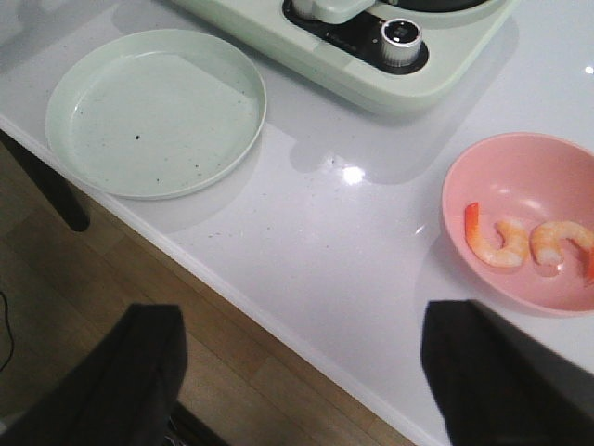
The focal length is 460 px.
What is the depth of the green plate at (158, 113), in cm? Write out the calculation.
True size ≈ 18.2 cm
Edge pixels: (46, 114), (264, 114)
Size in the image = 264 - 46 = 218 px
Depth = focal length · true size / size in the image = 460 · 18.2 / 218 = 38.4 cm
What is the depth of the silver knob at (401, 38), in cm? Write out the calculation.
True size ≈ 3.6 cm
Edge pixels: (401, 19), (401, 66)
Size in the image = 66 - 19 = 47 px
Depth = focal length · true size / size in the image = 460 · 3.6 / 47 = 35.2 cm
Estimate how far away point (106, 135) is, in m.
0.40
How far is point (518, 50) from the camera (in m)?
0.45
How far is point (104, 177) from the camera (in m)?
0.37
